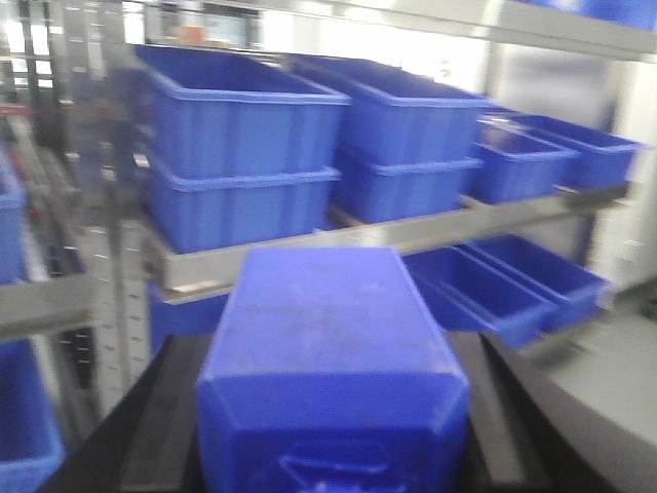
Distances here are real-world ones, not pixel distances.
Prompt: dist point 80,113 to point 321,437?
Response: around 101 centimeters

Prompt: At what distance from the camera does point 294,382 appear?
Response: around 8 centimeters

Prompt: I need to know which of point 374,383 and point 80,113 is farther from the camera.
Response: point 80,113

Prompt: Along the viewing direction, how far away is point 195,169?
Response: around 90 centimeters

Prompt: How far is point 296,473 from where the picture was taken?
Response: around 7 centimeters

Prompt: Estimate how far from the lens point 321,437 is.
Response: around 7 centimeters

Prompt: Say how far point 374,383 is from point 195,169.
Response: around 87 centimeters

